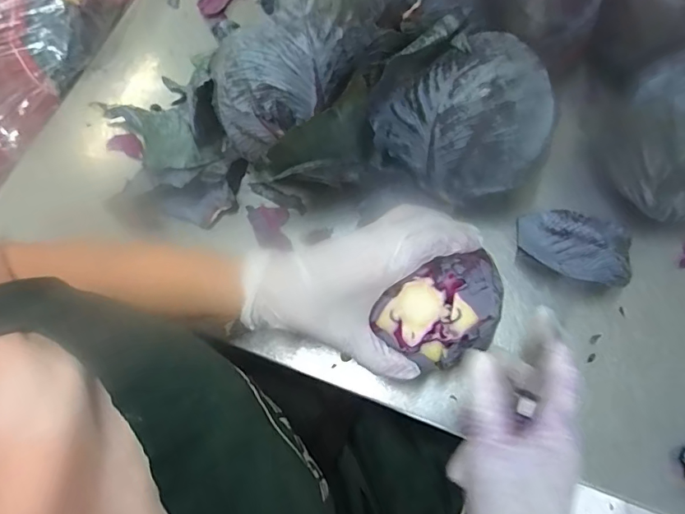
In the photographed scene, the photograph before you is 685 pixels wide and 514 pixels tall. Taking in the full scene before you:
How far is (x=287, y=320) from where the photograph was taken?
317 millimetres

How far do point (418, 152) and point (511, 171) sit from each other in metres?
0.080

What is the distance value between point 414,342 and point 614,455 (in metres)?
0.217

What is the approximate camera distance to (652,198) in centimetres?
38.2

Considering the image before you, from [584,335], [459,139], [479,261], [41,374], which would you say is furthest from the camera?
[584,335]

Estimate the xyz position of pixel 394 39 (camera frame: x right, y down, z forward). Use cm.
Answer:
(4.5, -18.8, 38.9)

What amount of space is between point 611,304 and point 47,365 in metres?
0.424

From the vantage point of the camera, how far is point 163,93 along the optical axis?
21.31 inches

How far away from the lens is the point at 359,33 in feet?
1.198

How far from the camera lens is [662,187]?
1.217ft

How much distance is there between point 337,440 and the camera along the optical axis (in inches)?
16.71

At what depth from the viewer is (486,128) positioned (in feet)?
1.180

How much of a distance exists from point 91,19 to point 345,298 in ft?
1.640

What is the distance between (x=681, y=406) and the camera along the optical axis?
14.84 inches

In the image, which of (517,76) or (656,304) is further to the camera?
(656,304)

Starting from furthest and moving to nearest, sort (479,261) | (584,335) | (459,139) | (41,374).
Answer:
(584,335) > (459,139) > (479,261) > (41,374)

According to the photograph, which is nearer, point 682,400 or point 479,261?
point 479,261

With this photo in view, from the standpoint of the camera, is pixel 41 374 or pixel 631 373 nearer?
pixel 41 374

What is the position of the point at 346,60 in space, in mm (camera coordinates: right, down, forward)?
(4, -158, 366)

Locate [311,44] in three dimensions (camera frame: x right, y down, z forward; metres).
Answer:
(-0.023, -0.162, 0.348)

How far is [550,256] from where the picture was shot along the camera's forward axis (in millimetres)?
431

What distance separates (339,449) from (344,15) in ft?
1.195

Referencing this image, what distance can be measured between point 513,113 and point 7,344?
0.349m
